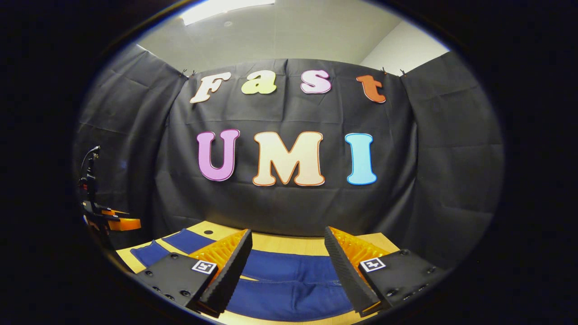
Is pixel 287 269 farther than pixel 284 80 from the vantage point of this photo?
No

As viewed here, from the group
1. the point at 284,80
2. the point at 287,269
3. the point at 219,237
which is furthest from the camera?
the point at 284,80

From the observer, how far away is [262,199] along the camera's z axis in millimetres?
704

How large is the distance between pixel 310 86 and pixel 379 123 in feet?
1.605

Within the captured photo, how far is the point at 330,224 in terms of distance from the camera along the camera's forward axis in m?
0.689

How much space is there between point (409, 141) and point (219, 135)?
1.170 meters

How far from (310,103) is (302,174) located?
458 mm

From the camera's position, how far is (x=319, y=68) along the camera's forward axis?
790 mm

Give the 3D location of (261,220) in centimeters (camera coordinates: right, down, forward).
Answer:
(-14.6, 32.7, 71.2)

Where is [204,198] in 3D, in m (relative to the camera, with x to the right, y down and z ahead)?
(-0.493, 0.218, 0.722)

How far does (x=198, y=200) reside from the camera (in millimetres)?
726

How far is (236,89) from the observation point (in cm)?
78.4

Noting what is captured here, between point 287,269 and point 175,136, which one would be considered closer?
point 287,269

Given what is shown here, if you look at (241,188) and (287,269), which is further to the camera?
(241,188)

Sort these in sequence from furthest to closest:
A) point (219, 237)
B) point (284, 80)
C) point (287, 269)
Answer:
point (284, 80) > point (219, 237) > point (287, 269)

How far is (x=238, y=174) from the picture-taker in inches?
28.01

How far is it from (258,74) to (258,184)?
833mm

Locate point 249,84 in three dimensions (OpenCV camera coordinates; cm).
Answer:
(-26.7, -61.7, 79.0)

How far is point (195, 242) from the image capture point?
48.5 centimetres

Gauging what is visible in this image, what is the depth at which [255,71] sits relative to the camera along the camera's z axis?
0.798 metres

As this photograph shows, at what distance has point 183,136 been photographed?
737mm

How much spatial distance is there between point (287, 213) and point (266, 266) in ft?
1.121

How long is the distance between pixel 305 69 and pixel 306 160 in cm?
73.8
